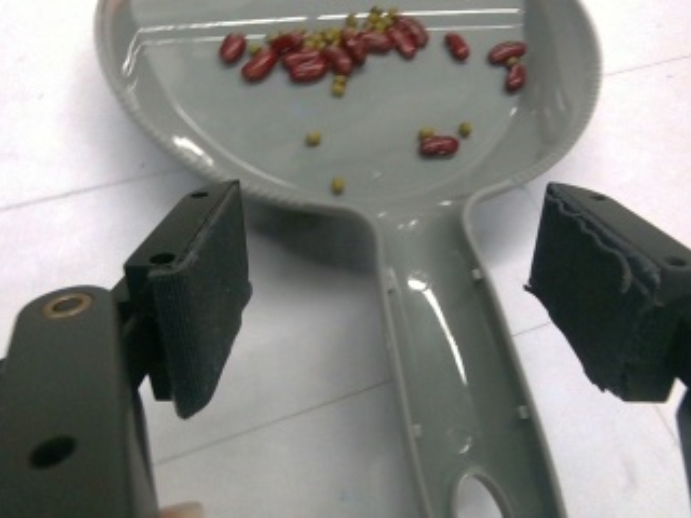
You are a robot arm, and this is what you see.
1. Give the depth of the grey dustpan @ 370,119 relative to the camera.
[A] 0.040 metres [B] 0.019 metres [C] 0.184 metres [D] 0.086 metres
[C] 0.184 metres
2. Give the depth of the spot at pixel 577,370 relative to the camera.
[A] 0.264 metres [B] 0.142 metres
[B] 0.142 metres
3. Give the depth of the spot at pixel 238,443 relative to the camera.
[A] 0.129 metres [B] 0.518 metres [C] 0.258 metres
[A] 0.129 metres
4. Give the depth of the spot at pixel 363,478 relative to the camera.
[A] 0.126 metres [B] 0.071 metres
[A] 0.126 metres
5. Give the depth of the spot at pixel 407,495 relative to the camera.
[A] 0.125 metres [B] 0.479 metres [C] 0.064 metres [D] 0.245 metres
[A] 0.125 metres
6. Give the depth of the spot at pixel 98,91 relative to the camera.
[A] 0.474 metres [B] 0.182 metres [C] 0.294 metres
[B] 0.182 metres
